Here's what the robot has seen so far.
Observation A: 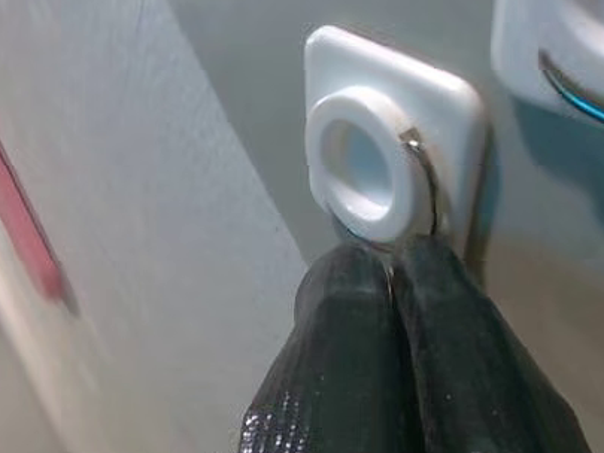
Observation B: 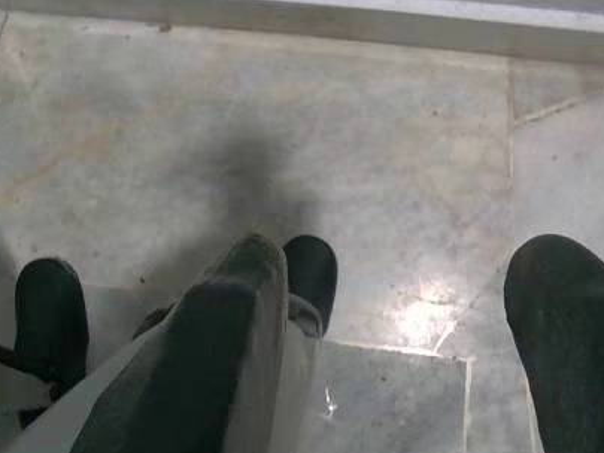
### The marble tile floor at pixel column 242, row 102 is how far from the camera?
66.5 cm.

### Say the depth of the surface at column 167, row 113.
67.1 cm.

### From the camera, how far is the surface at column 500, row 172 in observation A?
8.8 cm.

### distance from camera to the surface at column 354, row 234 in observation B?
65.0 cm.

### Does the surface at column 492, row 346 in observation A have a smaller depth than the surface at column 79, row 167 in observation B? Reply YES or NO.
YES.

